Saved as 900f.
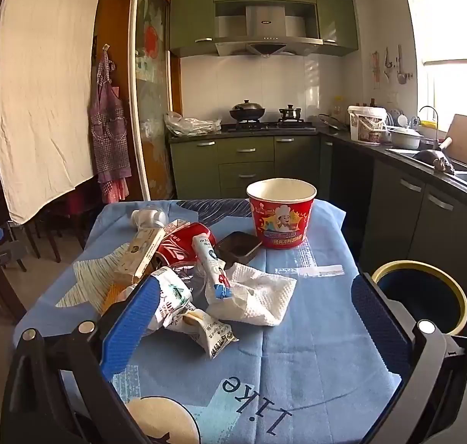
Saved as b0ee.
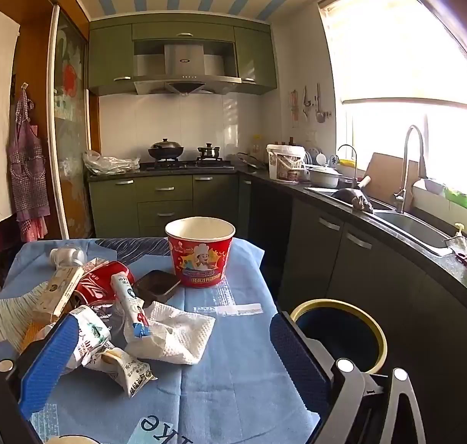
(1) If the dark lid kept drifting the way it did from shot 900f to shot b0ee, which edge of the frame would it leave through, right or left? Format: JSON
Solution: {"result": "left"}
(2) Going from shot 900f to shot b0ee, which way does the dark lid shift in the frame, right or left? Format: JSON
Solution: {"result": "left"}
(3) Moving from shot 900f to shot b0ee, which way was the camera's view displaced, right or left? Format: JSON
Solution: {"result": "right"}
